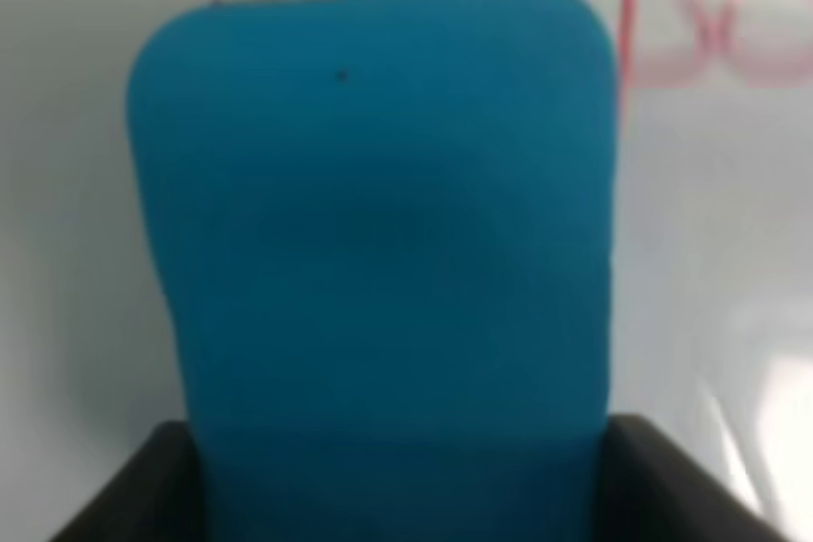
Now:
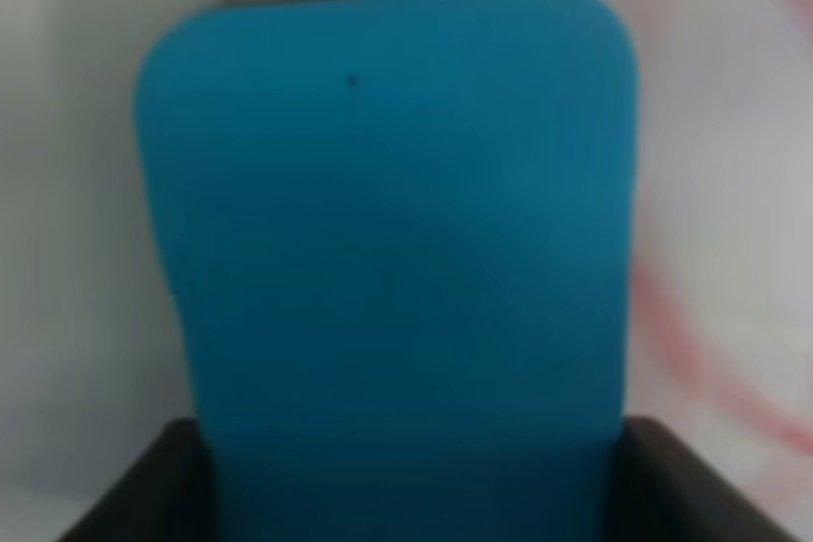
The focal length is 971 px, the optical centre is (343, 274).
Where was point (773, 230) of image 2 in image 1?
out of view
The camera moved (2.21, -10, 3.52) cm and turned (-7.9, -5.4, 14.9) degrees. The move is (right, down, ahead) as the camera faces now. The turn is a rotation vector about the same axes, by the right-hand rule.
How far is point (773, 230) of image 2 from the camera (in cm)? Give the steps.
Same point in image 1: out of view, so can't triangulate
Depth ≈ 11.9 cm
